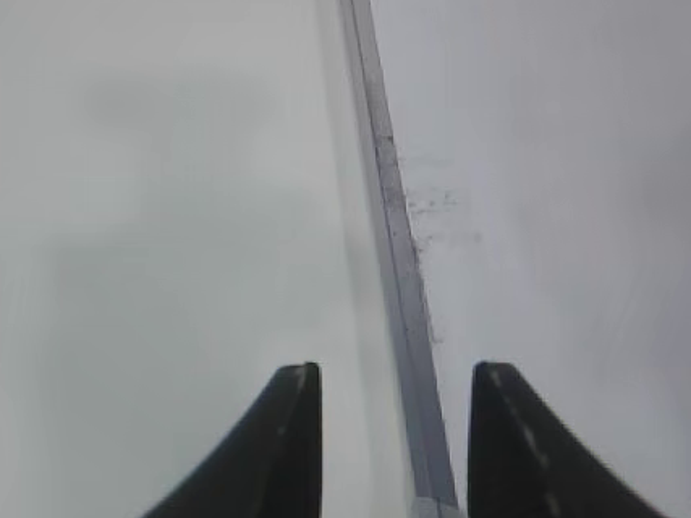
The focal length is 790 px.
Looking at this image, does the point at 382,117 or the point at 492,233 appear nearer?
the point at 492,233

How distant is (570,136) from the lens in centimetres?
41.7

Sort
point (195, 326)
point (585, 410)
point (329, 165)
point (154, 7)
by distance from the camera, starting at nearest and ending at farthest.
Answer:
point (585, 410) < point (195, 326) < point (329, 165) < point (154, 7)

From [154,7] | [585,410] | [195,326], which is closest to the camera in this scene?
[585,410]

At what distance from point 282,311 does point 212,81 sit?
15.2 centimetres

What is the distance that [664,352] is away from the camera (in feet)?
1.178

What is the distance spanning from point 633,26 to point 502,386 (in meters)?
0.402

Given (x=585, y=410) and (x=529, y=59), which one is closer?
(x=585, y=410)

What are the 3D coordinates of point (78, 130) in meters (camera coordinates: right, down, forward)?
(-0.147, -0.071, 0.443)

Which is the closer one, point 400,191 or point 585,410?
point 585,410

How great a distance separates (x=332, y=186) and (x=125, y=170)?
112 mm

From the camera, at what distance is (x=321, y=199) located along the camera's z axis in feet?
1.352

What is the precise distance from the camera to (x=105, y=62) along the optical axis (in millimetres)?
466

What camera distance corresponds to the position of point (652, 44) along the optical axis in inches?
17.43

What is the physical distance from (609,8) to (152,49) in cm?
27.0

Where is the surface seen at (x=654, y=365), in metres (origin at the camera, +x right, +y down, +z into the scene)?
(0.139, 0.047, 0.357)

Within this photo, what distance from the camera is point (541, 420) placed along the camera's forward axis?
0.325 ft

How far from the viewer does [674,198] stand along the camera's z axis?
15.58 inches

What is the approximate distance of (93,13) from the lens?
1.590 feet

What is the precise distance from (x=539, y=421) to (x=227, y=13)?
0.427 metres

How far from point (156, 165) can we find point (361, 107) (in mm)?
115

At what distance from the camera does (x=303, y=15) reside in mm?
474

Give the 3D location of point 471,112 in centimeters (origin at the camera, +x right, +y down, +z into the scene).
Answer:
(6.9, -8.0, 42.9)
